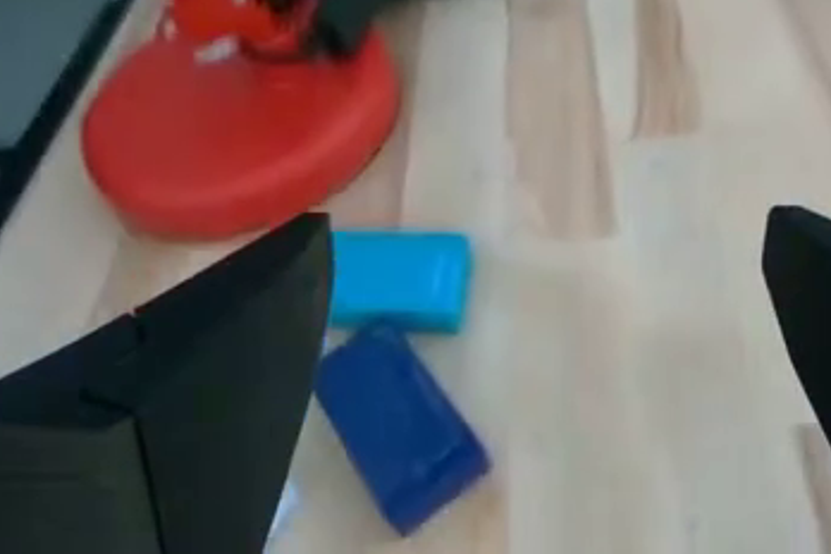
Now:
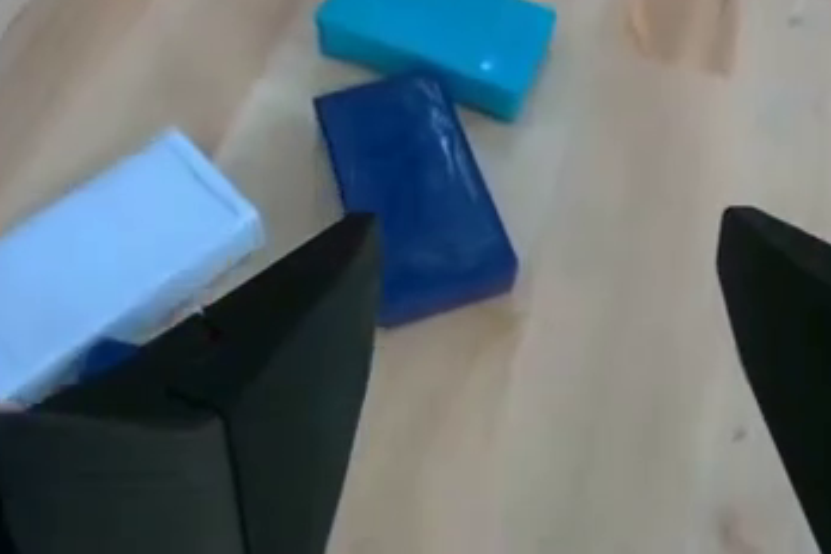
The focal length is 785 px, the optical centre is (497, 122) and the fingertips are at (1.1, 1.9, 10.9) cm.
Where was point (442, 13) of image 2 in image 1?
[384, 268]
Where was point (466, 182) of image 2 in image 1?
[429, 398]
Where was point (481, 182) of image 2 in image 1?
[440, 394]
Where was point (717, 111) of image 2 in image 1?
[614, 267]
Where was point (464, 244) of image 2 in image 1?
[442, 449]
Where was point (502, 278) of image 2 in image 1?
[478, 462]
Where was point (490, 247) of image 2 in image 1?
[460, 442]
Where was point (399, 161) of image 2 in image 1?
[376, 399]
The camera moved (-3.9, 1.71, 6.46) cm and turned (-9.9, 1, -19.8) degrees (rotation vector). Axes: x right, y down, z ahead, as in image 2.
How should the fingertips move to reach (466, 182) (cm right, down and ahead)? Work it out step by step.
Match in image 1: (429, 398)
Lens distortion: small
With the camera's turn undone = (429, 398) rotated by (9.9, -1, 19.8) degrees = (355, 217)
Parallax in x = 355 − 466 = -111 px
Pixels from centre = 355 − 497 = -142 px
Depth = (focal length × move right − pixels from centre × move ahead) ÷ parallax = (785 × (-3.9) − (-142) × 6.46) ÷ (-111) = (-3061.5 − (-917.32)) ÷ (-111) = -2144.18 ÷ (-111) = 19.3 cm
Right of the camera = (x − centre x) × depth ÷ focal length = (466 − 497) × 19.3 ÷ 785 = -0.8 cm
Down from the camera = (y − centre y) × depth ÷ focal length = (182 − 122) × 19.3 ÷ 785 = 1.5 cm
From the fingertips = (right, down, depth) − fingertips = (-0.8, 1.5, 19.3) − (1.1, 1.9, 10.9) = (-1.9, -0.4, 8.4) cm
Is that point where the fingertips would close? no
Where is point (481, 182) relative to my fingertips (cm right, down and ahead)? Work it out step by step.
Match in image 1: (440, 394)
Lens distortion: small
With the camera's turn undone = (440, 394) rotated by (9.9, -1, 19.8) degrees = (366, 217)
Parallax in x = 366 − 481 = -115 px
Pixels from centre = 366 − 497 = -131 px
Depth = (focal length × move right − pixels from centre × move ahead) ÷ parallax = (785 × (-3.9) − (-131) × 6.46) ÷ (-115) = (-3061.5 − (-846.26)) ÷ (-115) = -2215.24 ÷ (-115) = 19.3 cm
Right of the camera = (x − centre x) × depth ÷ focal length = (481 − 497) × 19.3 ÷ 785 = -0.4 cm
Down from the camera = (y − centre y) × depth ÷ focal length = (182 − 122) × 19.3 ÷ 785 = 1.5 cm
From the fingertips = (right, down, depth) − fingertips = (-0.4, 1.5, 19.3) − (1.1, 1.9, 10.9) = (-1.5, -0.4, 8.4) cm
Is that point where the fingertips would close? no
